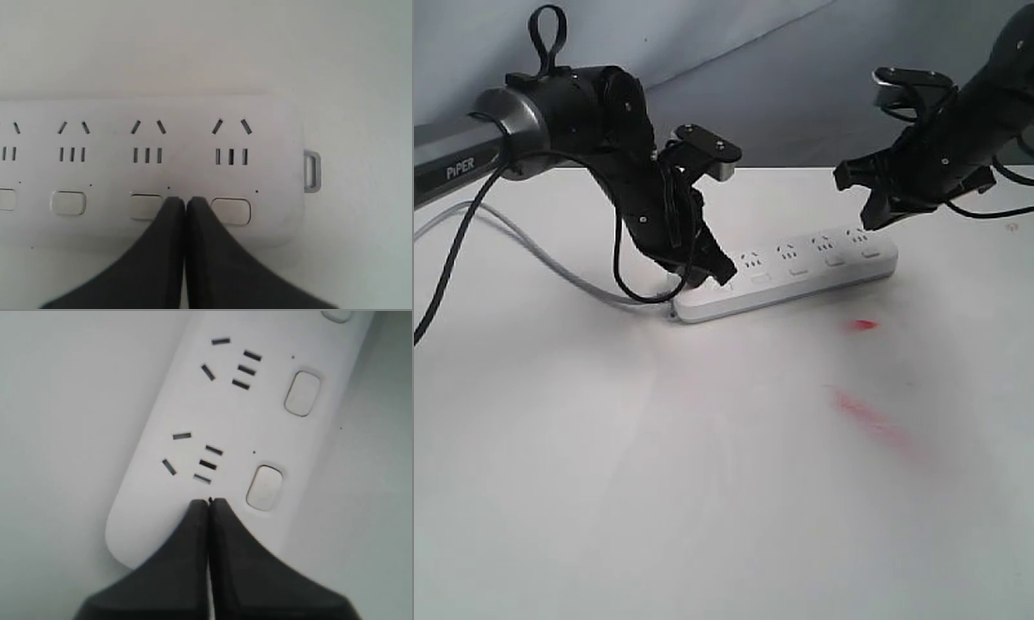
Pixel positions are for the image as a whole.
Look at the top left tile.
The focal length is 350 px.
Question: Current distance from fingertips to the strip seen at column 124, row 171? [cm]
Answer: 6.4cm.

